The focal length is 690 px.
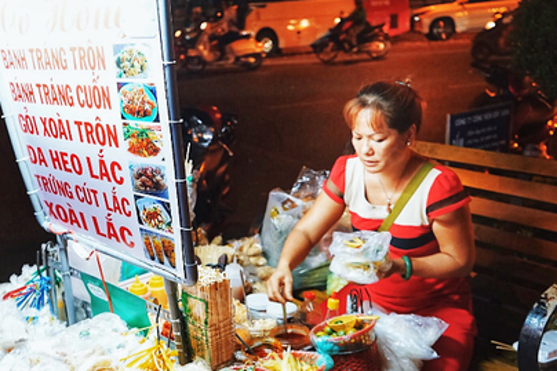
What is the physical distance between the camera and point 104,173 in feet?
7.31

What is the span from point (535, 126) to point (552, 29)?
174 centimetres

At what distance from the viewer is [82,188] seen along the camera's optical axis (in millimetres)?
2382

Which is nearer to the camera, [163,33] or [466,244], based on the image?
[163,33]

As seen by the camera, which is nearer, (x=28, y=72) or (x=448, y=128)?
(x=28, y=72)

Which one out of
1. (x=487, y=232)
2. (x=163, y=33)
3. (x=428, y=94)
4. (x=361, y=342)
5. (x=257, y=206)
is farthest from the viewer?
(x=428, y=94)

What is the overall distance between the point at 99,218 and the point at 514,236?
83.8 inches

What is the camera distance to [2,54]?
2471 mm

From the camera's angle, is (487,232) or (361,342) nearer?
(361,342)

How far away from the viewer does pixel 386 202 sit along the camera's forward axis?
296 centimetres

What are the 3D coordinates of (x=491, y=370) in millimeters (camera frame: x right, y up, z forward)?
(871, -761, 2916)

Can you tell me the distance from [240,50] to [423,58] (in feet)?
15.9

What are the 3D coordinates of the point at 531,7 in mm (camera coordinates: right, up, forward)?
(1483, 1045, 4311)

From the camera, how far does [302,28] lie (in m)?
20.2

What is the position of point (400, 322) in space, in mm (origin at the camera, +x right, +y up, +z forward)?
(463, -522, 2682)

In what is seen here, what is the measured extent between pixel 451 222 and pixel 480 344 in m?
0.74

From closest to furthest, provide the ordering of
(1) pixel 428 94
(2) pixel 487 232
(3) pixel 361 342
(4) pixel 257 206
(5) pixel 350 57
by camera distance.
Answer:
1. (3) pixel 361 342
2. (2) pixel 487 232
3. (4) pixel 257 206
4. (1) pixel 428 94
5. (5) pixel 350 57

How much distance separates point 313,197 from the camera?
12.8 ft

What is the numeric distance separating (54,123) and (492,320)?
2.31 metres

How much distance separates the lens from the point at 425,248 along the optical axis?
2.90 meters

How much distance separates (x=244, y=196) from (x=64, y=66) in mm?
5395

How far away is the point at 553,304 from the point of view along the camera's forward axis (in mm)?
2621

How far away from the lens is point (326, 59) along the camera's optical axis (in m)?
18.2
